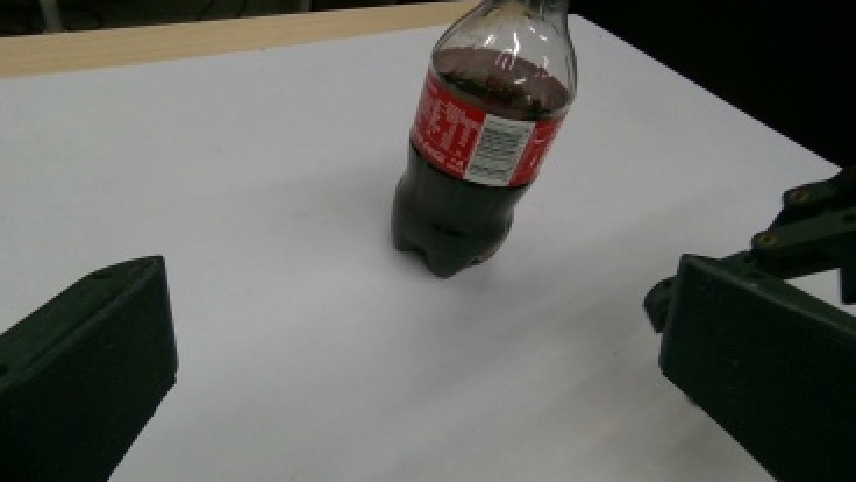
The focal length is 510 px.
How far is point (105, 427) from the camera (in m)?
0.072
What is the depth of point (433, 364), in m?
0.230
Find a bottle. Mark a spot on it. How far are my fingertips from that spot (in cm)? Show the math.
Where the fingertips would meet: at (427, 301), depth ≈ 11.4 cm
Bottle: at (498, 94), depth ≈ 19.2 cm
Ahead = object depth − fingertip depth = 19.2 − 11.4 = 7.8 cm
Right of the fingertips ≈ 3.4 cm
Down from the fingertips ≈ -7.4 cm
Straight-line distance = √(ahead² + right² + down²) = √(7.8² + 3.4² + (-7.4)²) = 11.3 cm
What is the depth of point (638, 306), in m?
0.280
